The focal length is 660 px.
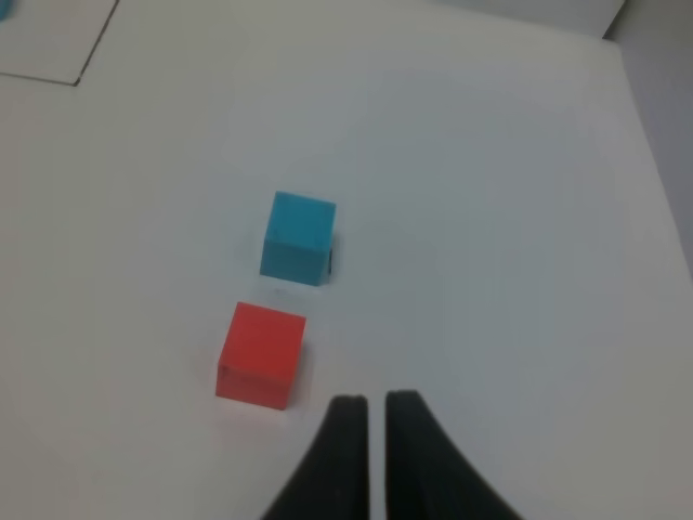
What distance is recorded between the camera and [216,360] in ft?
1.296

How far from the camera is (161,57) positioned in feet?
1.812

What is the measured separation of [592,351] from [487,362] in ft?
0.257

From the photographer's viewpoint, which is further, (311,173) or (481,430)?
(311,173)

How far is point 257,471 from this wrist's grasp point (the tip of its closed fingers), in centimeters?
25.9

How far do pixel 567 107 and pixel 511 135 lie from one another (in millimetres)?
81

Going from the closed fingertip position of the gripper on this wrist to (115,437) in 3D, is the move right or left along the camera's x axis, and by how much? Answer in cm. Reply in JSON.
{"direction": "left", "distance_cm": 12.7}

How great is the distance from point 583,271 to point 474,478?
436 mm

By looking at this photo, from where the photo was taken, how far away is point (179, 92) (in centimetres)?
53.2

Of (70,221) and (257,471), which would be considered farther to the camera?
(70,221)

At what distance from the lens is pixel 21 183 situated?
447mm

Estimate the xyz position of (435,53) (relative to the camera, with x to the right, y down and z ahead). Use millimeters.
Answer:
(83, -197, 630)

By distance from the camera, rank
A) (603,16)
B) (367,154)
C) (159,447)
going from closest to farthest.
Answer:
(159,447) → (367,154) → (603,16)

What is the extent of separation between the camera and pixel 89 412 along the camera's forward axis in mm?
362

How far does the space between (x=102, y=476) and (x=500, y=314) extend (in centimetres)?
26.7

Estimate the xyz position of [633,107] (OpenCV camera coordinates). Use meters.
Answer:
(0.273, -0.147, 0.639)

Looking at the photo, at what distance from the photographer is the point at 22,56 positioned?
1.716 ft

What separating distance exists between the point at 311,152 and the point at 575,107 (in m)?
0.267

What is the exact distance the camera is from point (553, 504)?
38.0 centimetres

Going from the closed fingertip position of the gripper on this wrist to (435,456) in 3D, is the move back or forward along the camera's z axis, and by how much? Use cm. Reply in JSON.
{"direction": "back", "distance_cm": 2.8}

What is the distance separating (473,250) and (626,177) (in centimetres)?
18.0

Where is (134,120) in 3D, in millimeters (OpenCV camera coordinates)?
(-162, -106, 503)

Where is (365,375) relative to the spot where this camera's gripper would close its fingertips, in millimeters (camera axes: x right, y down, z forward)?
(8, 41, 286)

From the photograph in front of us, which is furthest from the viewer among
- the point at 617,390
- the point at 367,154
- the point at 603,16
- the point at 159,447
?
the point at 603,16

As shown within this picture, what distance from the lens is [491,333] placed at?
1.456 feet

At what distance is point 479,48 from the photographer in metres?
0.649

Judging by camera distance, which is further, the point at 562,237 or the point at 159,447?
the point at 562,237
